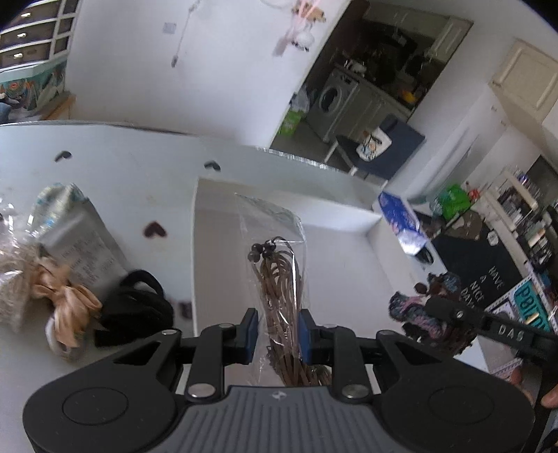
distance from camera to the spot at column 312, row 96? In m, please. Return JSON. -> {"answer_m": 2.916}
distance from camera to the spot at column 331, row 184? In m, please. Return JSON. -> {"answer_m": 0.535}
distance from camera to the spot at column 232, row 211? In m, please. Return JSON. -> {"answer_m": 0.351}
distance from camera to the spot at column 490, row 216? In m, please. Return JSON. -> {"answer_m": 1.195}
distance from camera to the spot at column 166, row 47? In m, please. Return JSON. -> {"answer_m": 0.788}
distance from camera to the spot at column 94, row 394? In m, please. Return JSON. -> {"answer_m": 0.049}
